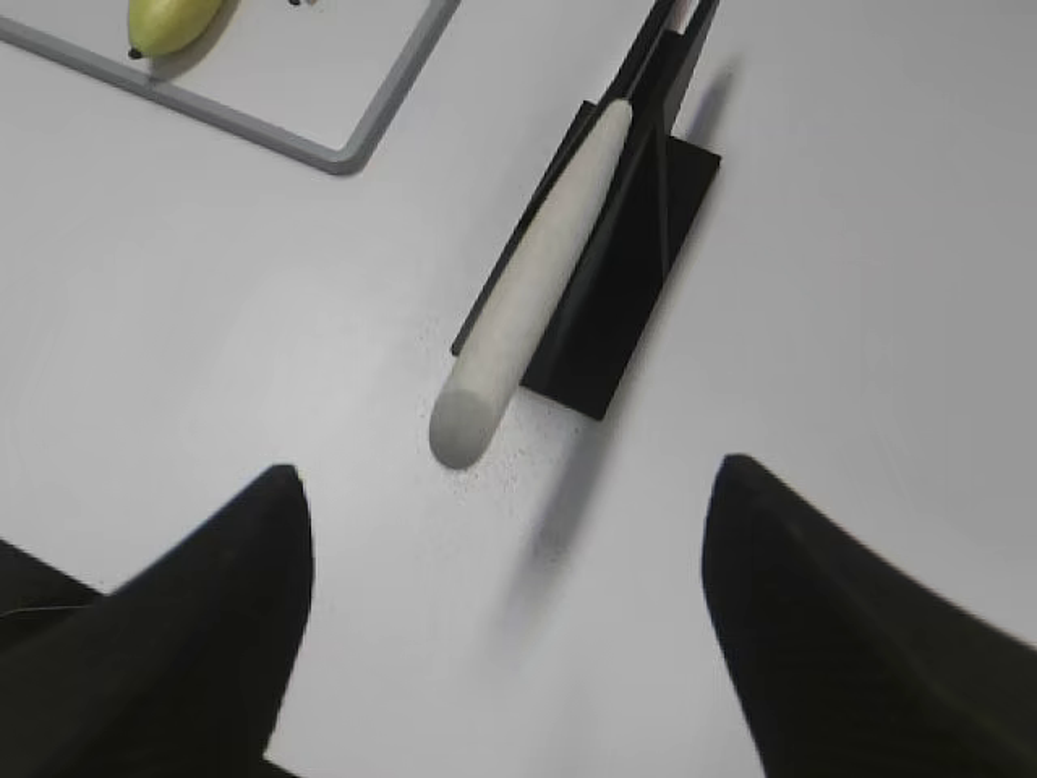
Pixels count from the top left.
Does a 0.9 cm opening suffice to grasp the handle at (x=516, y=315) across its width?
nope
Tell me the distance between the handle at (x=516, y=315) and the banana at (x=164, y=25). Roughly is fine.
approximately 28 cm
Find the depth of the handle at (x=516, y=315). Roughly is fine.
approximately 23 cm
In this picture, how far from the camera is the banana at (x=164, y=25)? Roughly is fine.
approximately 39 cm
